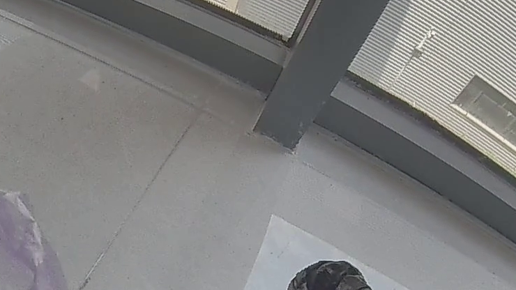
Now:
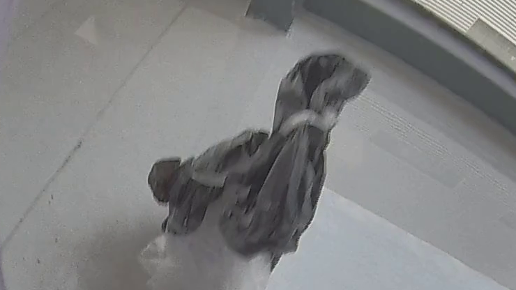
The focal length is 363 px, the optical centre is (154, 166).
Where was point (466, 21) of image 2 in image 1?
[470, 130]
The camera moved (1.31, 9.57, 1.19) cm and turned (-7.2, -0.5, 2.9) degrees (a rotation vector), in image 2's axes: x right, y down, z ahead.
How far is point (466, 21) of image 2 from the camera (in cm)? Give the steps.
Same point in image 1: (470, 130)
Lens distortion: too large to triangulate
Estimated depth ≈ 48.7 cm
